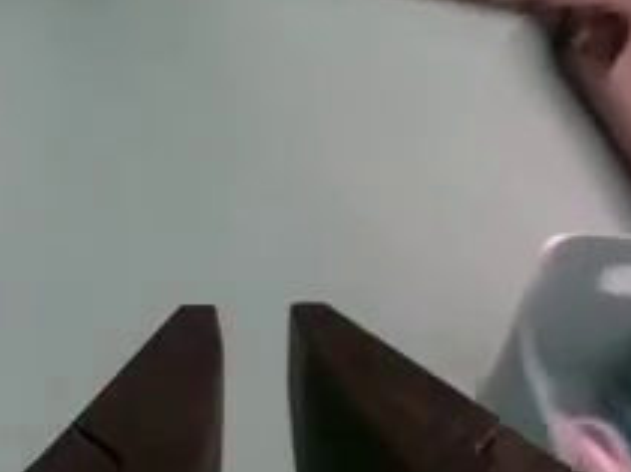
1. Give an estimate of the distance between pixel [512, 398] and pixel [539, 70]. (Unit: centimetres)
32.8
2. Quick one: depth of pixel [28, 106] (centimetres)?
45.3
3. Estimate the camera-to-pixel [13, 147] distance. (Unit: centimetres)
42.9
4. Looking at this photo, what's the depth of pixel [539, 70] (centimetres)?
65.4
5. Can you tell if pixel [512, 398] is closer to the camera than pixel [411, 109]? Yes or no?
Yes.
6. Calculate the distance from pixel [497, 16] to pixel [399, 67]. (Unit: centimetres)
13.0
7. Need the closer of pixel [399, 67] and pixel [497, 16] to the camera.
pixel [399, 67]
